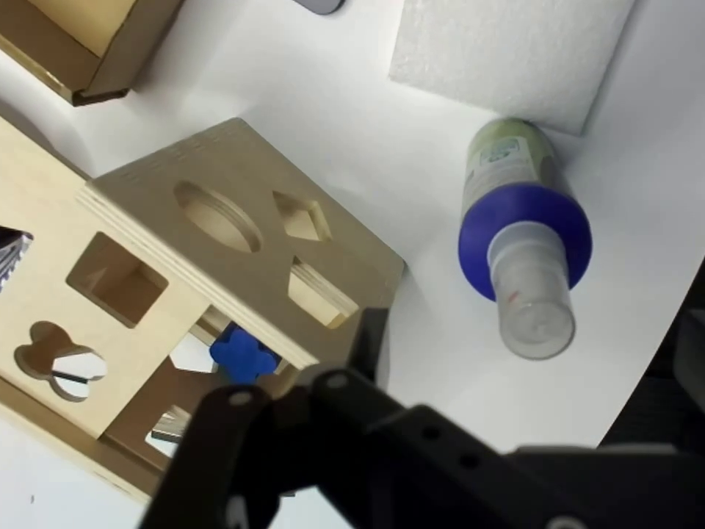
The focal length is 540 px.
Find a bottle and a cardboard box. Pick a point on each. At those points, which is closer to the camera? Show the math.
Bottle: at (524, 237), depth ~ 18.5 cm
Cardboard box: at (84, 42), depth ~ 31.2 cm
Compare the depths: 18.5 < 31.2
Closer: bottle
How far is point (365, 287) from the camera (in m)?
0.303
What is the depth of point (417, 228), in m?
0.352
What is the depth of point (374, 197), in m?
0.345
